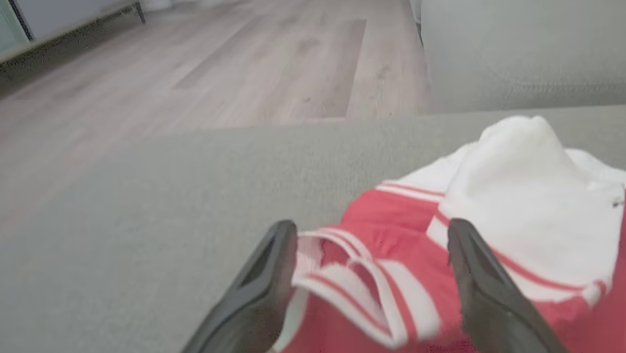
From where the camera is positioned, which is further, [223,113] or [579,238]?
[223,113]

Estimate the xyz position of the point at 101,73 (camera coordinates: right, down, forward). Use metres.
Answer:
(-0.959, -0.467, 1.946)

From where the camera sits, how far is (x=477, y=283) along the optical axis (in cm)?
7.8

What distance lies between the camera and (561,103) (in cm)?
46.7

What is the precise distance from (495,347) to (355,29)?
7.050 ft

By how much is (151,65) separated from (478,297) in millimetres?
2110

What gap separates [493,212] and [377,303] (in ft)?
0.261

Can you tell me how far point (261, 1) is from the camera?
2.935 m

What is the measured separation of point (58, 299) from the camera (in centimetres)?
24.1

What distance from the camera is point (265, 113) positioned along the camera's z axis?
1.338 metres

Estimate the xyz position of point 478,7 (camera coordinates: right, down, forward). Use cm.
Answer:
(33.6, -34.7, 77.1)

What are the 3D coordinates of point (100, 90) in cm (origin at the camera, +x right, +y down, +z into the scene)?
(-87.1, -35.3, 175.8)

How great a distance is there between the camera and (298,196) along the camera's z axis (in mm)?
274

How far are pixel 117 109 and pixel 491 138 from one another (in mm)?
1581

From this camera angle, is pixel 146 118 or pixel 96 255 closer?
pixel 96 255

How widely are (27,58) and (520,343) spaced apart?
113.34 inches

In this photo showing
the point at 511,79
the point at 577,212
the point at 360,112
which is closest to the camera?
the point at 577,212

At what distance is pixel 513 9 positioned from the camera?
680 mm

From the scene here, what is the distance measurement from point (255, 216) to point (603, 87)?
1.555 feet

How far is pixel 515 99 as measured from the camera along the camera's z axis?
0.494 meters

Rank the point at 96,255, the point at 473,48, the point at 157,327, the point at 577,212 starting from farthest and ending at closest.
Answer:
the point at 473,48, the point at 96,255, the point at 157,327, the point at 577,212

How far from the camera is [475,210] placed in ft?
0.577

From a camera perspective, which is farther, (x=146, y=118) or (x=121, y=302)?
(x=146, y=118)
